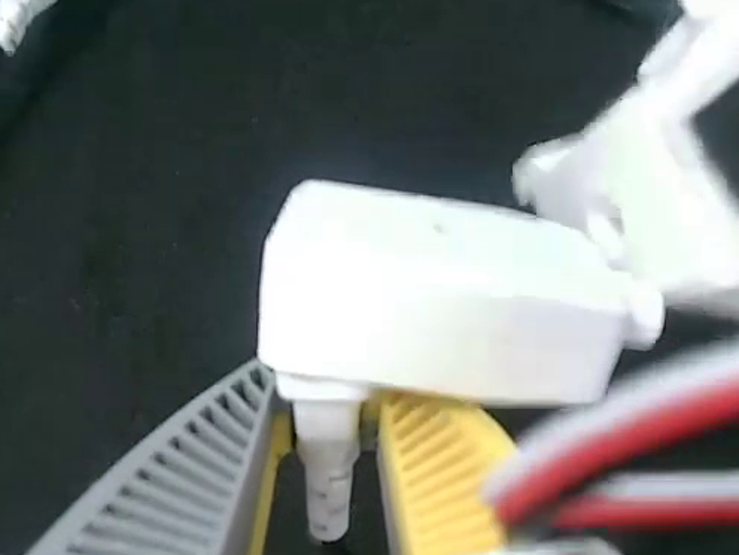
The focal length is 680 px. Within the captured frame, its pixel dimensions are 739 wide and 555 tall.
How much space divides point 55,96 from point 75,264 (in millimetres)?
56

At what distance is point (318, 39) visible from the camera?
232mm

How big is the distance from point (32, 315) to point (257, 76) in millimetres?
103

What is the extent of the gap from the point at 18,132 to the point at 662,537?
0.745 ft

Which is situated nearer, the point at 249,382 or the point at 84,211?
the point at 249,382

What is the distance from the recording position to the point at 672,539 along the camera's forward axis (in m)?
0.201

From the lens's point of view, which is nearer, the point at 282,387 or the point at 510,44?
the point at 282,387

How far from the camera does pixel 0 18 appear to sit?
196mm

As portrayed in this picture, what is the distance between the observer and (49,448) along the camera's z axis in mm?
184

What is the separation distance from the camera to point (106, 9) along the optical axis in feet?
0.726

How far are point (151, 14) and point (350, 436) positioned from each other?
0.173 m

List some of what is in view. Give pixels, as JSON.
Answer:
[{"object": "blocky white plug", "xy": [444, 302]}]

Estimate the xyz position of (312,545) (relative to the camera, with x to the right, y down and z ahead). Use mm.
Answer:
(-16, 73, 187)

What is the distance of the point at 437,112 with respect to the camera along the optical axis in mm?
233

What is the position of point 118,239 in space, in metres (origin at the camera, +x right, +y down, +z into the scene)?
(-0.076, -0.011, 0.203)

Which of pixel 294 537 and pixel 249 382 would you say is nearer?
pixel 249 382

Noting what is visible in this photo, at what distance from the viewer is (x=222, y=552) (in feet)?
0.271

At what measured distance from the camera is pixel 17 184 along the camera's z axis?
0.202 m
